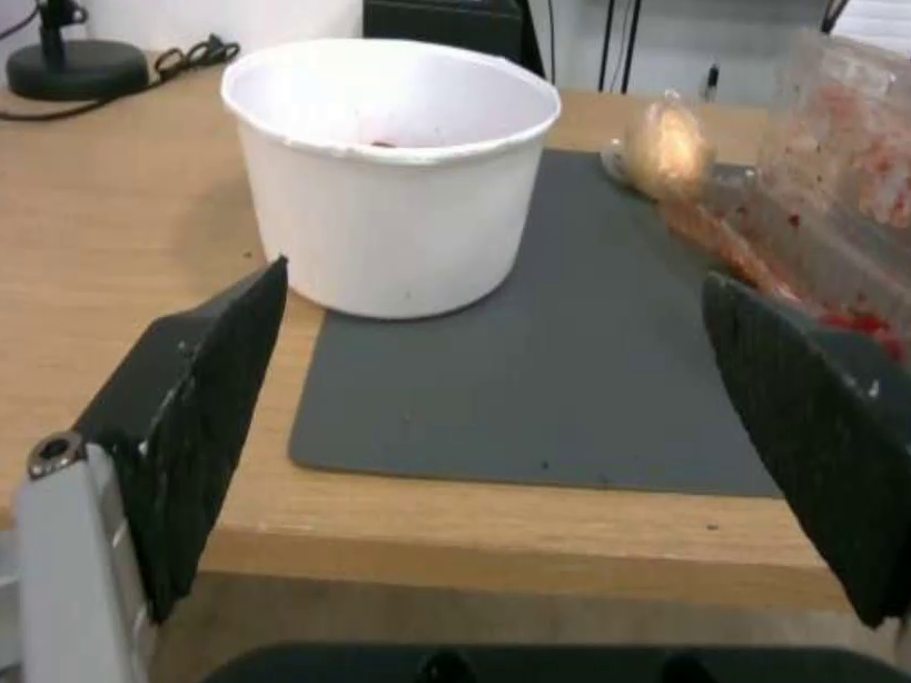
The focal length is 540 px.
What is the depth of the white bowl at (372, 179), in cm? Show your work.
Real size ~ 17.9 cm
Edge pixels: (249, 179), (534, 179)
Apparent size = 534 - 249 = 285 px
Depth = focal length * real size / apparent size = 540 * 17.9 / 285 = 33.9 cm
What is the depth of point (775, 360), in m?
0.099
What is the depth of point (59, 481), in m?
0.071
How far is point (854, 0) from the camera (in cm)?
225.8
